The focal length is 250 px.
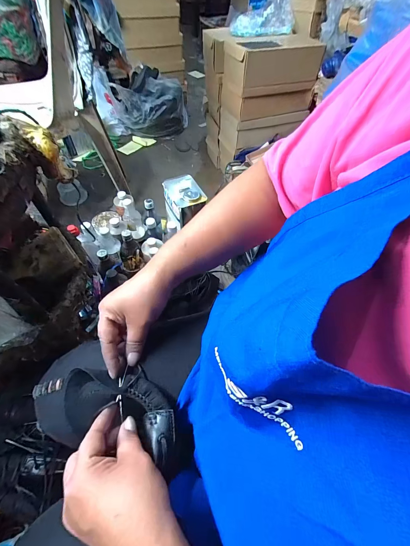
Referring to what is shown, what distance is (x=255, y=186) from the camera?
0.290 metres

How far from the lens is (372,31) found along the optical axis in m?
0.578

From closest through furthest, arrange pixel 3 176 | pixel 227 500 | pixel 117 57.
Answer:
pixel 227 500, pixel 3 176, pixel 117 57

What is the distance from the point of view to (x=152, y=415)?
10.82 inches

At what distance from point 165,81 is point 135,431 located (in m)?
1.591

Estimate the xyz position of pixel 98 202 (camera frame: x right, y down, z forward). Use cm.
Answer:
(-47.7, -31.8, 111.0)

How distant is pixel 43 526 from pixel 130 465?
17.0cm

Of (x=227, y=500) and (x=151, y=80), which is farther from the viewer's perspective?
(x=151, y=80)

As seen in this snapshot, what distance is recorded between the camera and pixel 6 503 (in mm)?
484

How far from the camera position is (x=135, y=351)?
301mm

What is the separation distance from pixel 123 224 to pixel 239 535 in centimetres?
83.6

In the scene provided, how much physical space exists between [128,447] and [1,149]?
41.9 cm

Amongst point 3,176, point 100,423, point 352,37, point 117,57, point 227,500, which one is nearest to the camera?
point 227,500

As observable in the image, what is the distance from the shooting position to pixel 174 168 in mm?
1272

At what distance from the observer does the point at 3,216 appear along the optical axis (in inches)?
13.42

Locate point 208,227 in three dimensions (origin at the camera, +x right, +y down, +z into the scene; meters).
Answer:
(0.004, -0.054, 0.295)

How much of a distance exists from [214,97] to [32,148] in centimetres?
95.1

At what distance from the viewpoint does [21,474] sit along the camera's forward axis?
1.593 feet

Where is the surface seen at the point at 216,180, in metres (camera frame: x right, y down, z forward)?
(0.058, -0.449, 1.204)

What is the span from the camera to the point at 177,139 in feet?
4.769

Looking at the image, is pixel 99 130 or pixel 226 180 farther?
pixel 226 180

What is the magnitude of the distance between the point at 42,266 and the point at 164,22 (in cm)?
152.8

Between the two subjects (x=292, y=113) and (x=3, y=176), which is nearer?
(x=3, y=176)
